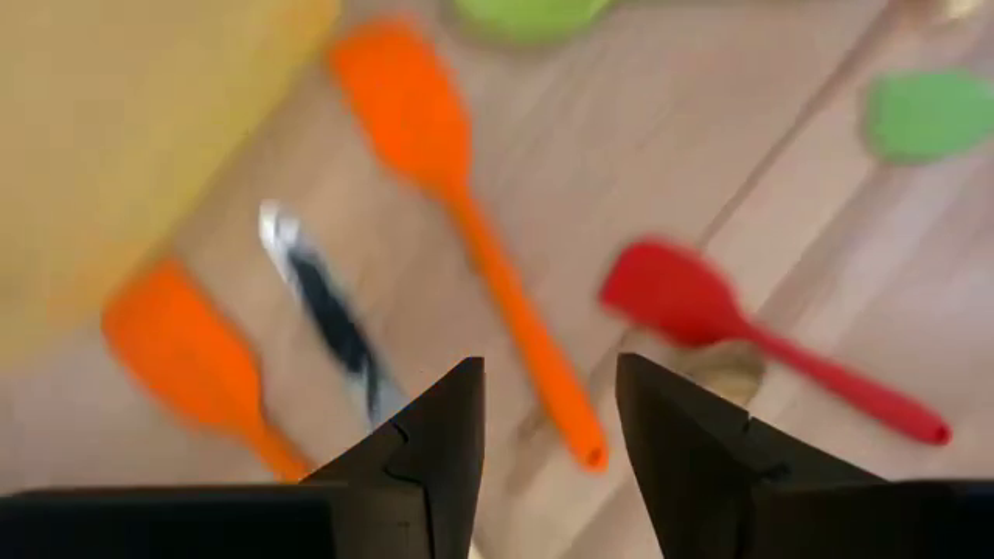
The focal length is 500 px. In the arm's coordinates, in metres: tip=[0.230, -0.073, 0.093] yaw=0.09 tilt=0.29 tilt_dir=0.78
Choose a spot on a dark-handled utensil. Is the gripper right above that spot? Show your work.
Dark-handled utensil: at (325, 311)
Where the gripper would land: (471, 293)
Gap right in the picture ≈ -0.058 m
Gap up in the picture ≈ -0.006 m
Picture right, in the arm's axes = (cos(yaw), sin(yaw)) = (cos(0.09), sin(0.09)) = (0.996, 0.090)
Picture up, in the arm's axes = (-sin(yaw), cos(yaw)) = (-0.090, 0.996)
Move = gap right × picture right + gap up × picture up = -0.058 × (0.996, 0.090) + (-0.006) × (-0.090, 0.996) = (-0.057, -0.011) m
Goal = tip + move = (0.230, -0.073) + (-0.057, -0.011) = (0.173, -0.084) m
Distance to move = √((-0.057)² + (-0.011)²) = 0.058 m
Lined up (within 0.02 m)? 0.058 ≥ 0.02, so no
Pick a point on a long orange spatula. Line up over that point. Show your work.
Long orange spatula: at (451, 202)
Where the gripper would land: (471, 293)
Gap right in the picture ≈ -0.008 m
Gap up in the picture ≈ 0.036 m
Picture right, in the arm's axes = (cos(yaw), sin(yaw)) = (cos(0.09), sin(0.09)) = (0.996, 0.090)
Picture up, in the arm's axes = (-sin(yaw), cos(yaw)) = (-0.090, 0.996)
Move = gap right × picture right + gap up × picture up = -0.008 × (0.996, 0.090) + 0.036 × (-0.090, 0.996) = (-0.011, 0.035) m
Goal = tip + move = (0.230, -0.073) + (-0.011, 0.035) = (0.219, -0.038) m
Distance to move = √((-0.011)² + 0.035²) = 0.037 m
Lined up already (within 0.02 m)? 0.037 ≥ 0.02, so no
